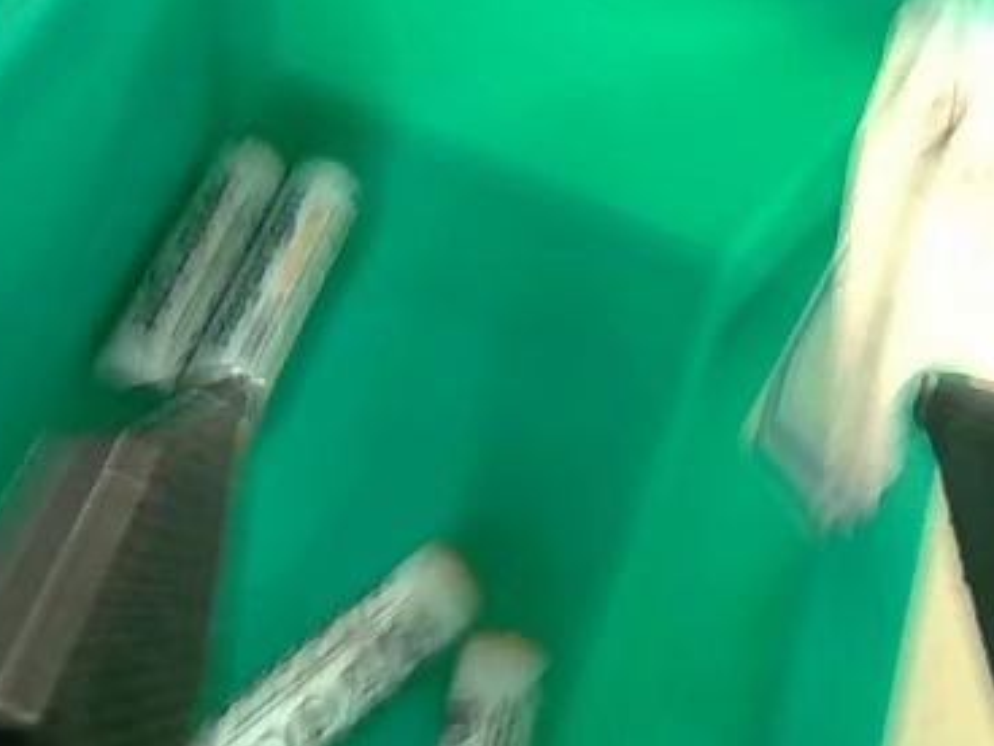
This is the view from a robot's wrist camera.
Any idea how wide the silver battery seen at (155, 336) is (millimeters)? Best guess: 13 millimeters.
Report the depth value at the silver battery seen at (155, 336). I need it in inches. It's roughly 6.8 inches from the lens.
